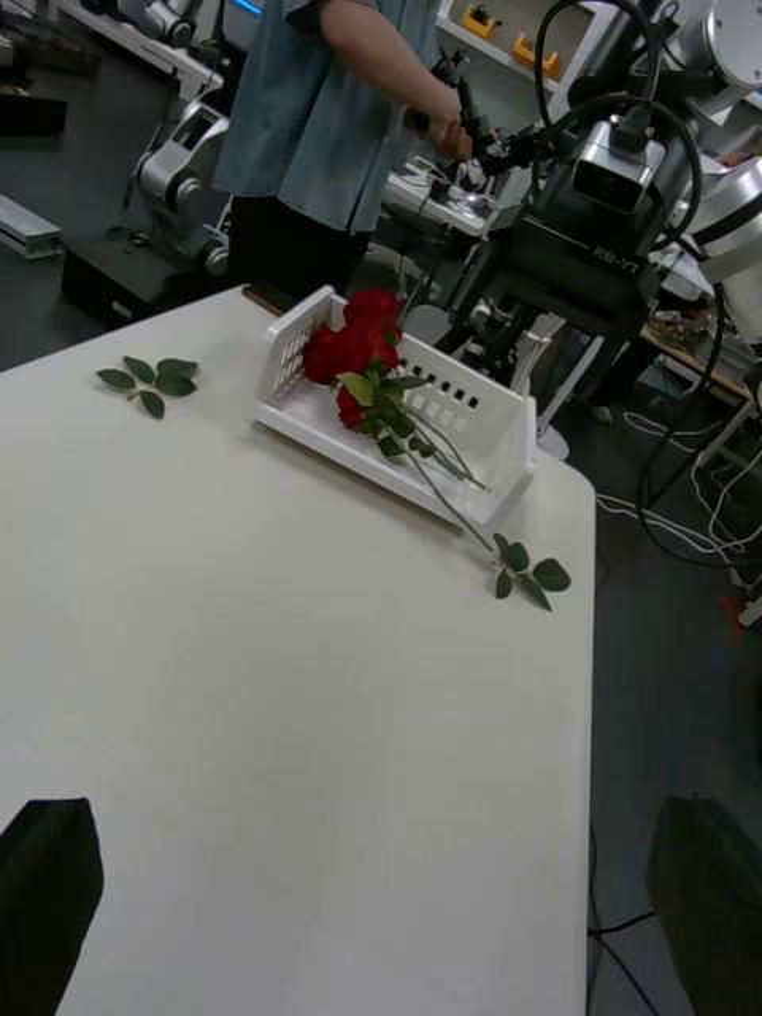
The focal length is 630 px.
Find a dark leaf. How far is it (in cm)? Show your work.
Position in the image: (551, 577)
Endpoints: (539, 563), (565, 589)
Apparent size = √((565 - 539)² + (589 - 563)²) = 37 px
Real size ≈ 4.9 cm
Depth = focal length · real size / apparent size = 630 · 4.9 / 37 = 83.4 cm
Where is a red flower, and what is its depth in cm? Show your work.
Position in the image: (350, 410)
Endpoints: (337, 397), (359, 424)
Apparent size = √((359 - 337)² + (424 - 397)²) = 35 px
Real size ≈ 4.9 cm
Depth = focal length · real size / apparent size = 630 · 4.9 / 35 = 88.2 cm
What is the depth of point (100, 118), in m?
3.964
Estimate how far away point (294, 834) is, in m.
0.435
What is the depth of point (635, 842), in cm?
154.1
